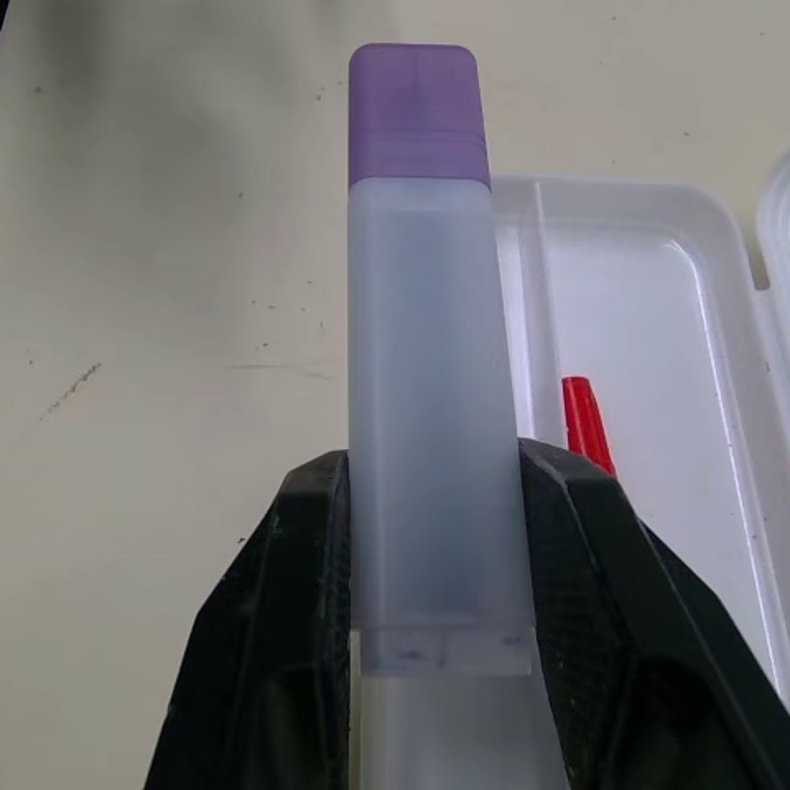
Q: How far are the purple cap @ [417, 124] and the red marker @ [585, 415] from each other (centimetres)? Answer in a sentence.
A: Between the purple cap @ [417, 124] and the red marker @ [585, 415], the distance is 7.7 cm.
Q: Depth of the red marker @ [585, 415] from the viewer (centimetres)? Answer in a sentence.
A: The camera sees the red marker @ [585, 415] at a depth of 14.9 cm.
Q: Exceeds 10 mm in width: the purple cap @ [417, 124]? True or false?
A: true
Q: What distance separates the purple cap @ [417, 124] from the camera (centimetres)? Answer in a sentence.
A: The estimated depth of the purple cap @ [417, 124] from the camera is 10.8 cm.
